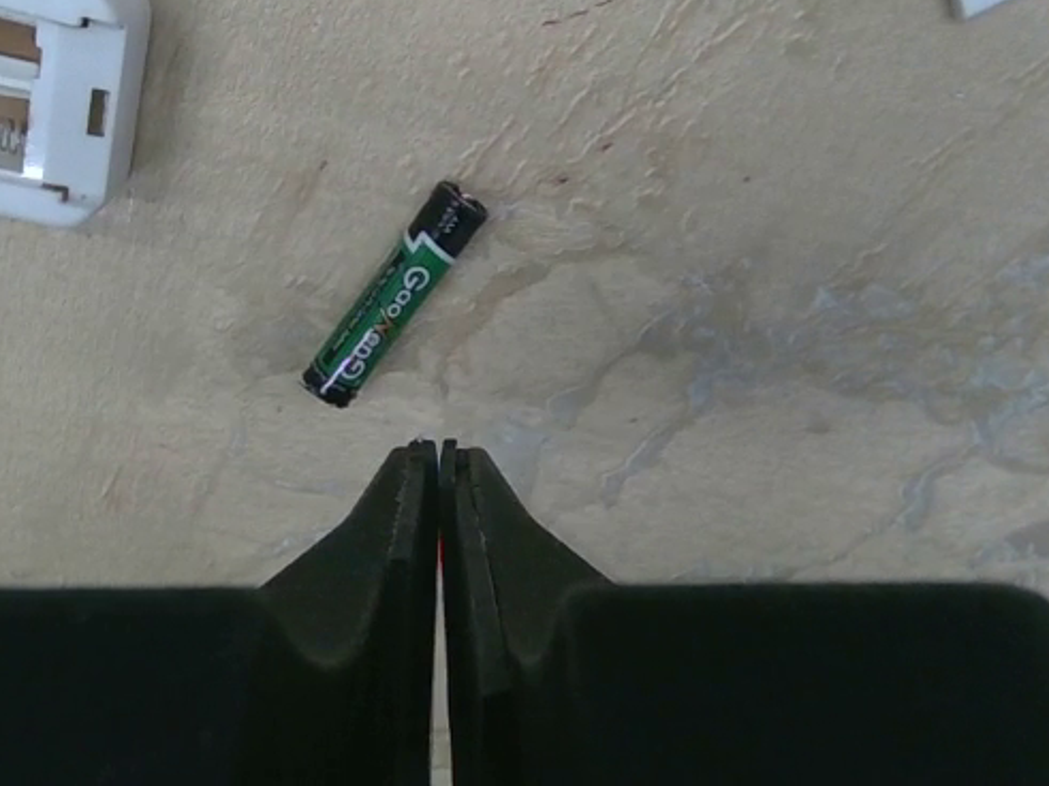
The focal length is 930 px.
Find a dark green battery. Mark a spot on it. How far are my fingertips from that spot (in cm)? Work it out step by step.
Where the fingertips would meet: pixel (441, 451), depth ≈ 14.8 cm
Dark green battery: pixel (445, 225), depth ≈ 15.2 cm
Ahead = object depth - fingertip depth = 15.2 - 14.8 = 0.4 cm
Right of the fingertips ≈ 0.1 cm
Down from the fingertips ≈ -3.6 cm
Total distance = √(ahead² + right² + down²) = √(0.4² + 0.1² + (-3.6)²) = 3.6 cm
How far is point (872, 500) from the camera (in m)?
0.188
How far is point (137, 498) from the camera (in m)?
0.177
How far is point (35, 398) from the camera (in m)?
0.167
